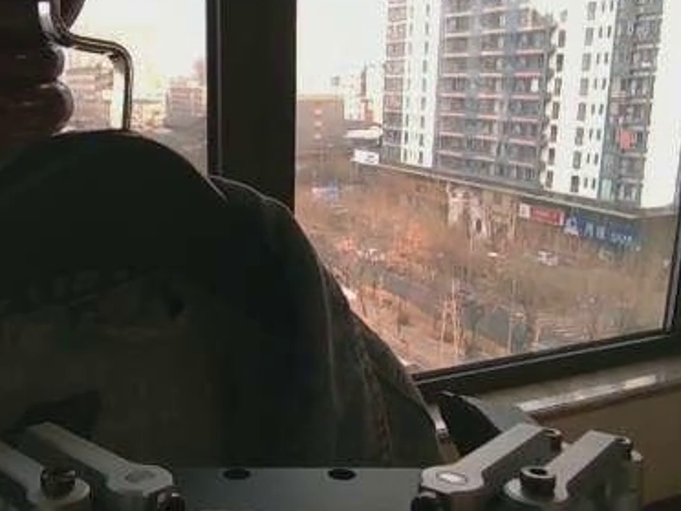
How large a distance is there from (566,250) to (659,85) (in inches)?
17.18

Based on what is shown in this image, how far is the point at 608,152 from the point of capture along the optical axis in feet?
5.67

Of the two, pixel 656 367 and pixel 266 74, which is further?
pixel 656 367

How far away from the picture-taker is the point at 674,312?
188.9 cm

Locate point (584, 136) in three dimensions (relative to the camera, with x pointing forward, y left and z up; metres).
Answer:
(1.684, -0.542, 0.269)

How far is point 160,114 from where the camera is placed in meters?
1.24

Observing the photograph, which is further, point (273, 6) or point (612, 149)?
point (612, 149)

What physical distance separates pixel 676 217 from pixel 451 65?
0.79 metres

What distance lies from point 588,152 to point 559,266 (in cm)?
26.7

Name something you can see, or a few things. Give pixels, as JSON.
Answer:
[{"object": "faded denim jacket", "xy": [26, 292]}]

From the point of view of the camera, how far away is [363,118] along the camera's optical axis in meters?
1.40

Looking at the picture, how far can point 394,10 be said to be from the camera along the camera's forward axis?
1376 millimetres

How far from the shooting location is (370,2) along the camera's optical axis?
1.35 metres

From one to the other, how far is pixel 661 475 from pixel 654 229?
0.58 m

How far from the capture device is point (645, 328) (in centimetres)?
193.5

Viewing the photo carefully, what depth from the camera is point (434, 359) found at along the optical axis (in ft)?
5.39

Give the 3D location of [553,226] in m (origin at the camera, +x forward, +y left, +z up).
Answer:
(1.707, -0.480, 0.068)
